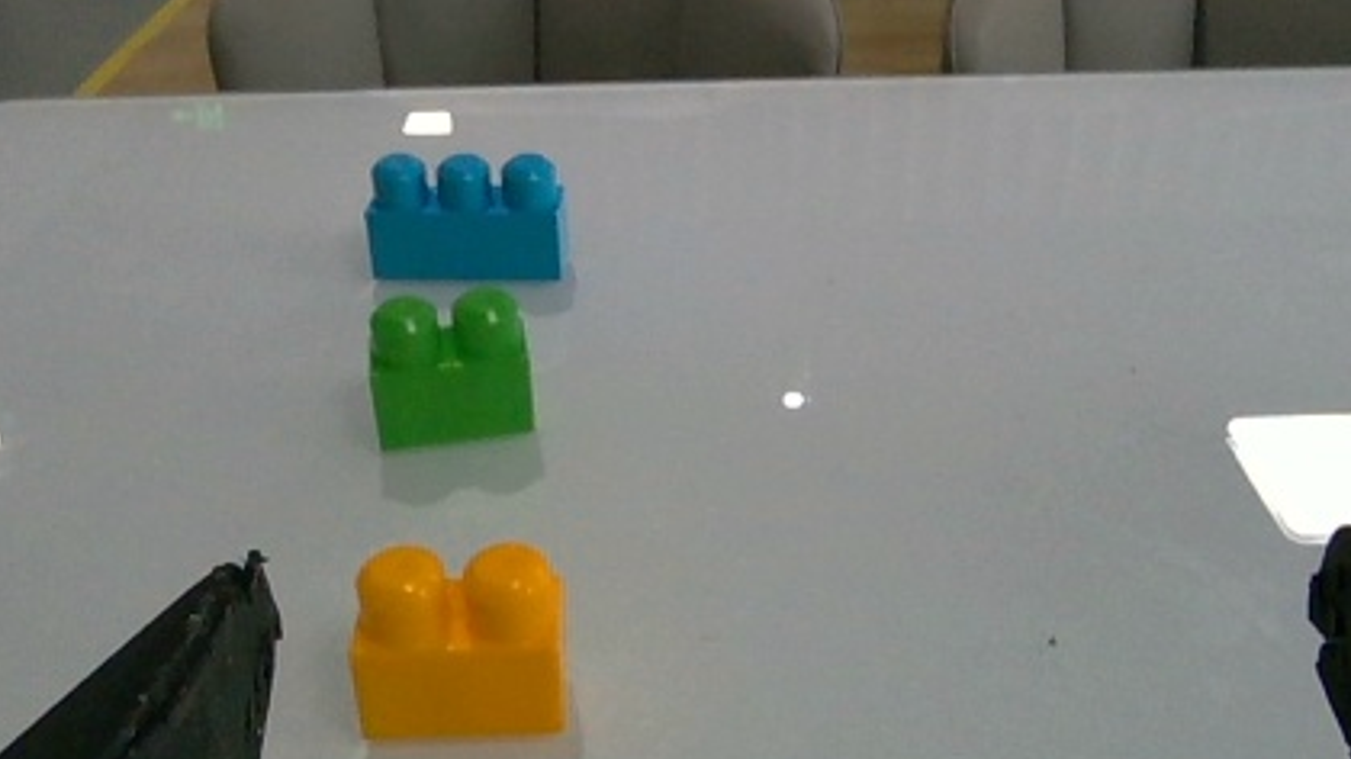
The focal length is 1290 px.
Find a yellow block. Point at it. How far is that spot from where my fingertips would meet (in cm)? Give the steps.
Where the fingertips would meet: at (756, 543), depth ~ 10.2 cm
Yellow block: at (458, 644), depth ~ 37.8 cm
Ahead = object depth - fingertip depth = 37.8 - 10.2 = 27.6 cm
Right of the fingertips ~ -6.3 cm
Down from the fingertips ~ 8.8 cm
Total distance = sqrt(ahead**2 + right**2 + down**2) = sqrt(27.6**2 + (-6.3)**2 + 8.8**2) = 29.6 cm
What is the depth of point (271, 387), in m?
0.573
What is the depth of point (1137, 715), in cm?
40.5
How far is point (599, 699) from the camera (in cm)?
41.5
